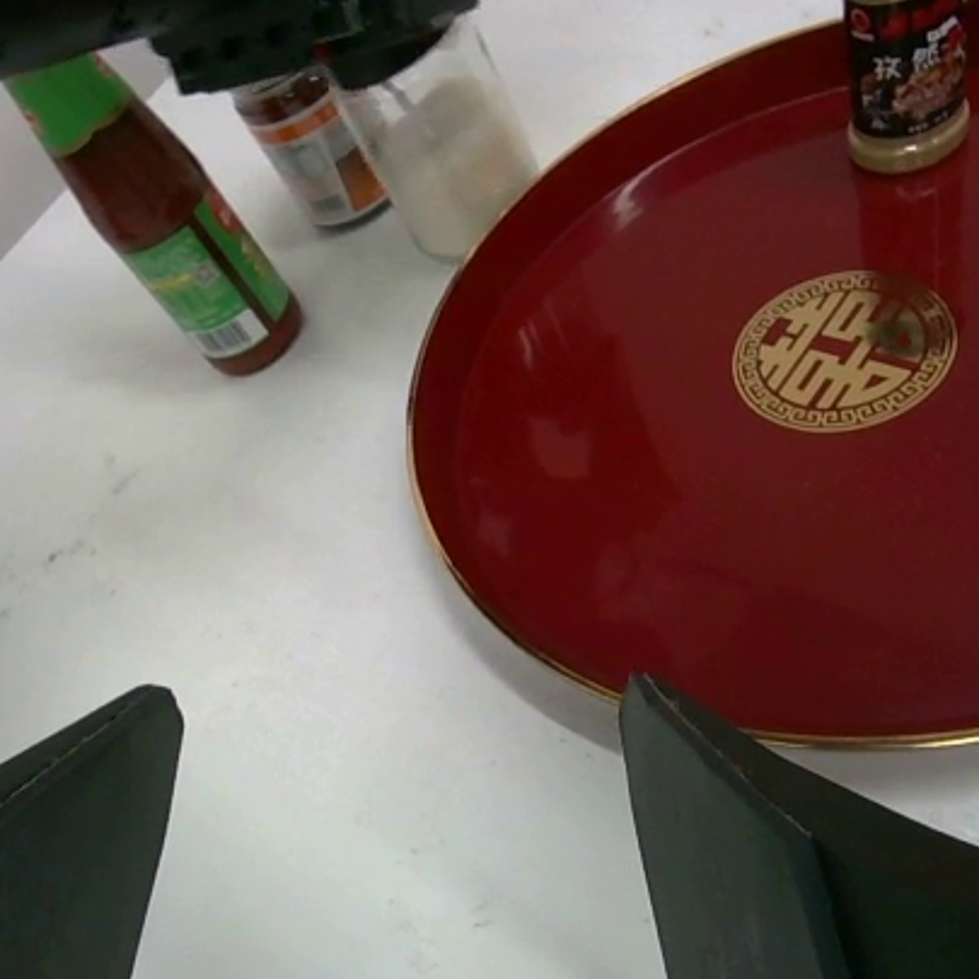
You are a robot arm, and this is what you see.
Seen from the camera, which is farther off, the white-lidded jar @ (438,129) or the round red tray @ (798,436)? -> the white-lidded jar
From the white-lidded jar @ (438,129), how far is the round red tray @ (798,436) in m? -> about 0.187m
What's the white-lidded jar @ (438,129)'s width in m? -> about 0.061m
